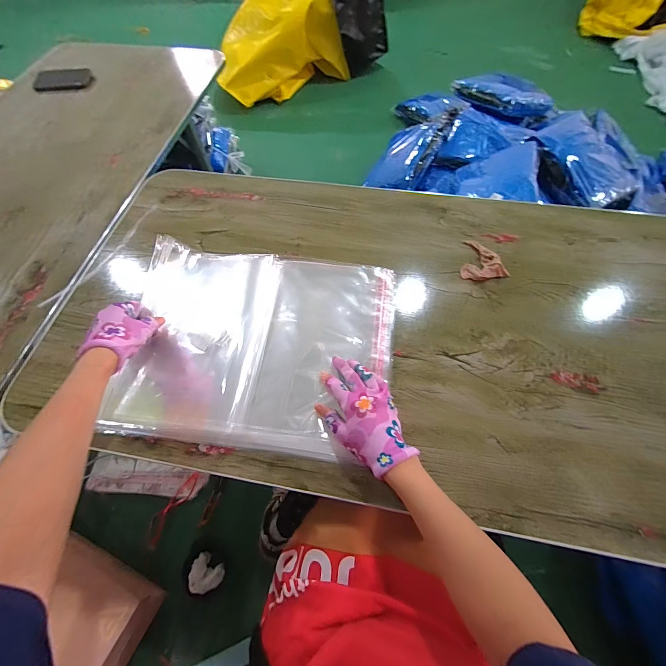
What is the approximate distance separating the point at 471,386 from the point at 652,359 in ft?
0.946

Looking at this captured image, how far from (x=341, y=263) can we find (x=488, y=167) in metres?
0.799

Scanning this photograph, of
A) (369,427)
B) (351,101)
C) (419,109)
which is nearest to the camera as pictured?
(369,427)

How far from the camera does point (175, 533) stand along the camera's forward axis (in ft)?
2.563

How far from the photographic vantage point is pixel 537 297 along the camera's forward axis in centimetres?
52.2

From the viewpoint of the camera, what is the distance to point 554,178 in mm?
1001

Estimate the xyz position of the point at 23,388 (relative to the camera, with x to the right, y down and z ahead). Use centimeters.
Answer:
(-49.4, 8.9, 48.8)

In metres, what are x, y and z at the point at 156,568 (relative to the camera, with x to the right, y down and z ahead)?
(-0.428, 0.573, 0.745)

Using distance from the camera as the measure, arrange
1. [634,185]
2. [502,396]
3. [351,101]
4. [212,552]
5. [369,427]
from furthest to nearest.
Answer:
[351,101] > [634,185] > [212,552] > [502,396] > [369,427]

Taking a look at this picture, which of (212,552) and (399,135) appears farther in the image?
(399,135)

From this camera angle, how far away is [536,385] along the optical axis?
455mm

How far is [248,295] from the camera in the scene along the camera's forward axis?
0.545 metres

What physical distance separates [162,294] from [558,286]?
2.234 ft

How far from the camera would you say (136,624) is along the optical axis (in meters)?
0.636

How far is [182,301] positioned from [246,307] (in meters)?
0.108

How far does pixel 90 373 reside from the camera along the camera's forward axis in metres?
0.362

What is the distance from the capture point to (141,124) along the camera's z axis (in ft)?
2.652

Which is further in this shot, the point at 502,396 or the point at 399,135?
the point at 399,135

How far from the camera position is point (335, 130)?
1580 mm

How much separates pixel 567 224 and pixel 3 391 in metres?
1.046

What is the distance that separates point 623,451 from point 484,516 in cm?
21.7

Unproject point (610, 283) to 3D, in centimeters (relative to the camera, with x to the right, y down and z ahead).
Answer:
(47.7, -8.5, 52.2)
